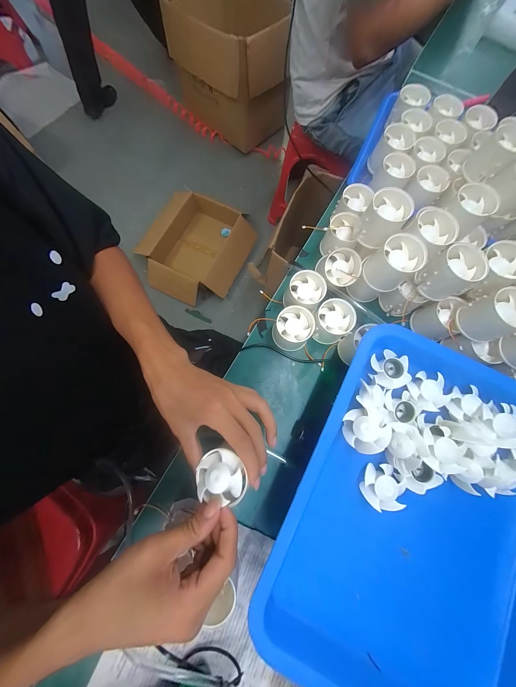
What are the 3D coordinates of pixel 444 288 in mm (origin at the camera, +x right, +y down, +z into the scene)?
(239, -70, 292)

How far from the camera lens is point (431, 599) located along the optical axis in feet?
0.802

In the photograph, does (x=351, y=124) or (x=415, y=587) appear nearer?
(x=415, y=587)

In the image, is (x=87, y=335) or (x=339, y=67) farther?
(x=339, y=67)

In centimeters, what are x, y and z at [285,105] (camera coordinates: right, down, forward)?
(13.6, -118.7, 114.0)

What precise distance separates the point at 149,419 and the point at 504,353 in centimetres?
54.4

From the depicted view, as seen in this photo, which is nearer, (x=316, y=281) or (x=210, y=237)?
(x=316, y=281)

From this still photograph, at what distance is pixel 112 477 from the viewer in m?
0.401

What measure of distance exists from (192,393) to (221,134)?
1719mm

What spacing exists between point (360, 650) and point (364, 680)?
0.66 inches

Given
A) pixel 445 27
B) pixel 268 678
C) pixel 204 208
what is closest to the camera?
pixel 268 678

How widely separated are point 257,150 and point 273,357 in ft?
4.936

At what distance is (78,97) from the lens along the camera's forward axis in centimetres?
137.9

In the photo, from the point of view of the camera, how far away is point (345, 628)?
0.223 metres

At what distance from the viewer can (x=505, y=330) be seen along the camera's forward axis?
10.57 inches

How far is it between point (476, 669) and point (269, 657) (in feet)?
0.636

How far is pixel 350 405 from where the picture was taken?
0.821 ft

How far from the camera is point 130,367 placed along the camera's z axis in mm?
407

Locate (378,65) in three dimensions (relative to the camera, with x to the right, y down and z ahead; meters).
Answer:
(0.342, -0.786, 0.647)

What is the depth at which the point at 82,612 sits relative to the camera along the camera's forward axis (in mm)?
164

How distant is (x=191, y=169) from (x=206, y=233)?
54.6 cm

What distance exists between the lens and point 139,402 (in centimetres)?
41.8

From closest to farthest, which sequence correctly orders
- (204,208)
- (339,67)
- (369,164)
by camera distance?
(369,164) < (339,67) < (204,208)
